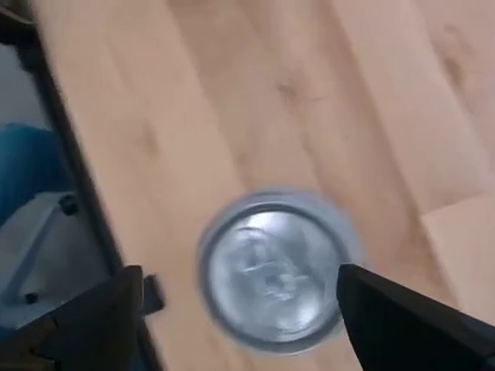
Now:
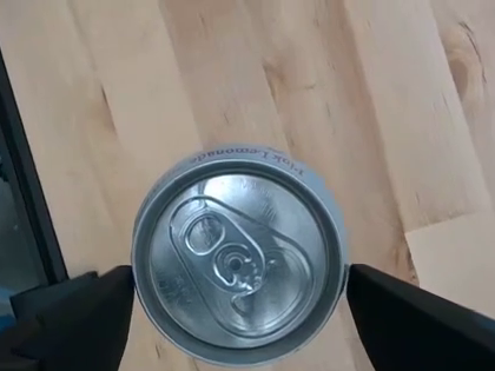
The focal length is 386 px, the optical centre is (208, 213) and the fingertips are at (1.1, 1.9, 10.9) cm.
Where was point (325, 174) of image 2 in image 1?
[341, 174]
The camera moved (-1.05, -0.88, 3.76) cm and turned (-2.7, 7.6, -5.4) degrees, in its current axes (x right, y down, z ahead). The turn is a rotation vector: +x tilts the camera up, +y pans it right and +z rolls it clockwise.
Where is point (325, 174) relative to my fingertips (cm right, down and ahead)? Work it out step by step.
Same point in image 1: (341, 174)
Lens distortion: small
Corrected for the turn = (341, 174) rotated by (2.7, -7.6, 5.4) degrees = (290, 167)
Disparity in x = 290 - 325 = -35 px
Pixels from centre = 290 - 208 = 82 px
Depth = (focal length × move right - pixels from centre × move ahead) / disparity = (386 × (-1.05) - 82 × 3.76) / (-35) = (-405.3 - 308.32) / (-35) = -713.62 / (-35) = 20.4 cm
Right of the camera = (x - centre x) × depth / focal length = (325 - 208) × 20.4 / 386 = 6.2 cm
Down from the camera = (y - centre y) × depth / focal length = (174 - 213) × 20.4 / 386 = -2.1 cm
Offset = (right, down, depth) - fingertips = (6.2, -2.1, 20.4) - (1.1, 1.9, 10.9) = (5.1, -4.0, 9.5) cm
Between the fingers? no
